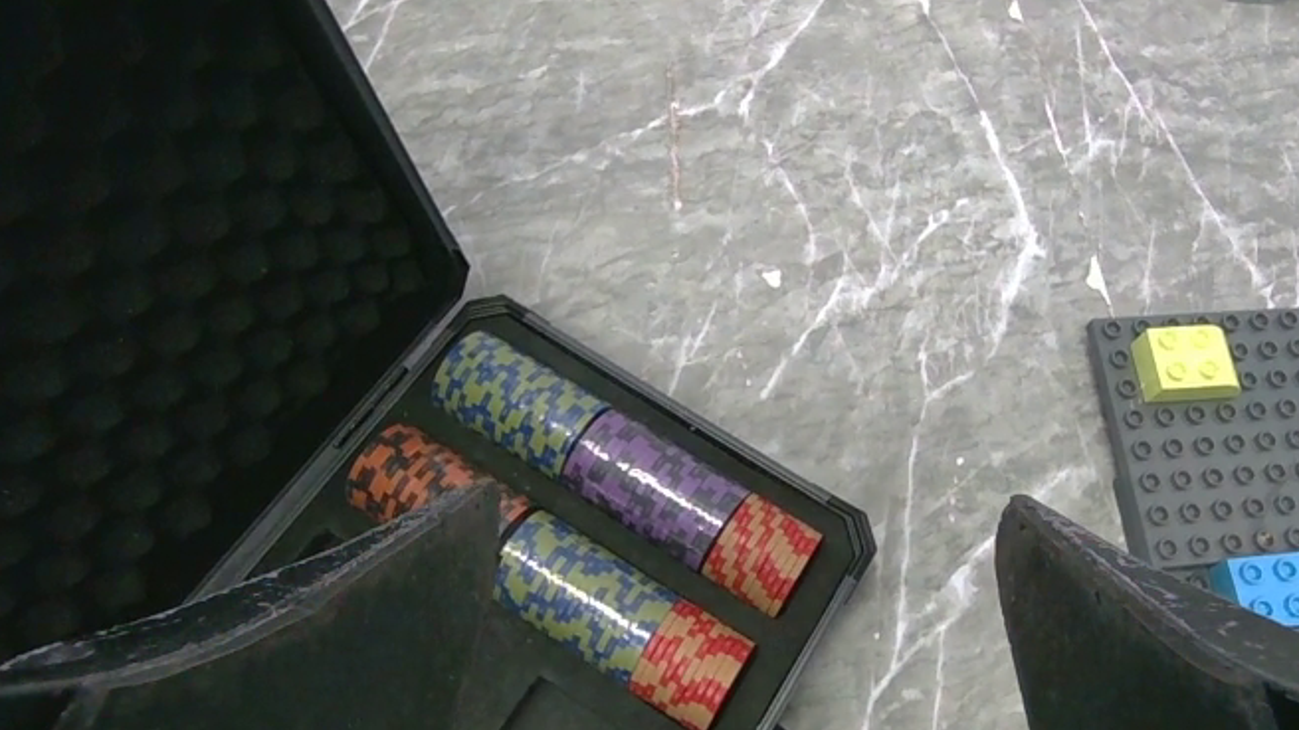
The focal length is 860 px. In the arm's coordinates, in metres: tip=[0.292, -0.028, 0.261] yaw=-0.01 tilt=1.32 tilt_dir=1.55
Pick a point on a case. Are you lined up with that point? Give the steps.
Case: pixel (206, 268)
Spot straight below the gripper: (728, 661)
Gap right in the image: about -0.175 m
Gap up in the image: about 0.106 m
Image right, in the arm's axes = (cos(yaw), sin(yaw)) = (cos(-0.01), sin(-0.01)) = (1.000, -0.010)
Image up, in the arm's axes = (-sin(yaw), cos(yaw)) = (0.010, 1.000)
Move = gap right * image right + gap up * image up = -0.175 * (1.000, -0.010) + 0.106 * (0.010, 1.000) = (-0.174, 0.108) m
New position = tip + move = (0.292, -0.028) + (-0.174, 0.108) = (0.118, 0.080) m
Distance to move = sqrt((-0.174)^2 + 0.108^2) = 0.205 m
Lined up (within 0.02 m)? 0.205 >= 0.02, so no
